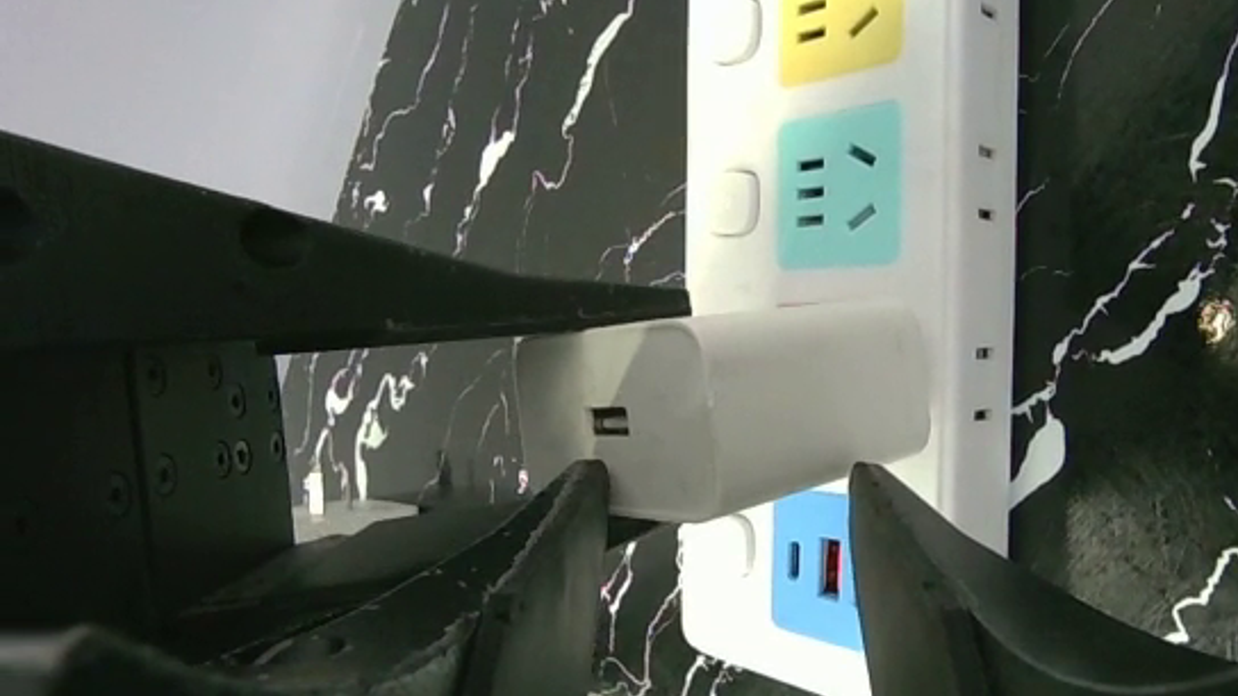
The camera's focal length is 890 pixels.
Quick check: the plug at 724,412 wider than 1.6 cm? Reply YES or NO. YES.
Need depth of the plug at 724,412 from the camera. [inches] About 5 in.
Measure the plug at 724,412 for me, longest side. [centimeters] About 8 cm.
